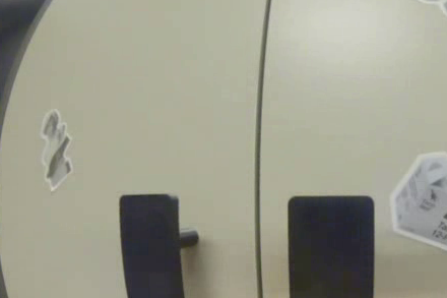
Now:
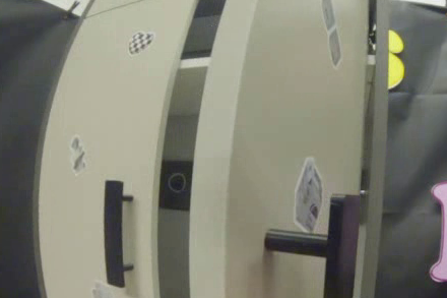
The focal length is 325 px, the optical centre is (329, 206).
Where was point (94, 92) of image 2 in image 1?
[98, 23]
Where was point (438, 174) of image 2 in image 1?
out of view
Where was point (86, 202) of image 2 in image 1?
[84, 248]
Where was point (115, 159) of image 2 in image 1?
[143, 143]
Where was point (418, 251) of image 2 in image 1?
out of view
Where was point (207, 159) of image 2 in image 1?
moved
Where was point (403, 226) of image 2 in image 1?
out of view
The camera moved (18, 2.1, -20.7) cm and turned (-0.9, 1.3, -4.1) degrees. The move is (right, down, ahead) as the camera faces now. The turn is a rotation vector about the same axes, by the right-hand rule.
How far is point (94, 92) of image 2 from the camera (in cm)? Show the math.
In image 1: (98, 23)
Lens distortion: too large to triangulate
Depth by eye ≈ 35.9 cm
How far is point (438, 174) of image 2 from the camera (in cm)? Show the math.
In image 1: out of view, so can't triangulate
Depth by eye ≈ 86.0 cm
